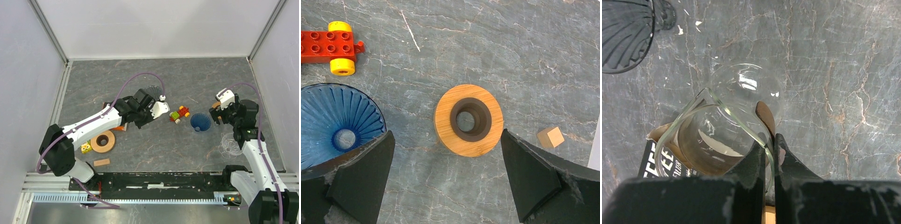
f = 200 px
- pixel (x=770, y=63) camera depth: 23.2cm
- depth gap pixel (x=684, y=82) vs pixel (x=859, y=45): 7.2cm
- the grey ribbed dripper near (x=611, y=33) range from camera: 21.4cm
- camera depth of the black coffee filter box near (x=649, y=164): 26.4cm
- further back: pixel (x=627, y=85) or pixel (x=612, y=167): pixel (x=612, y=167)
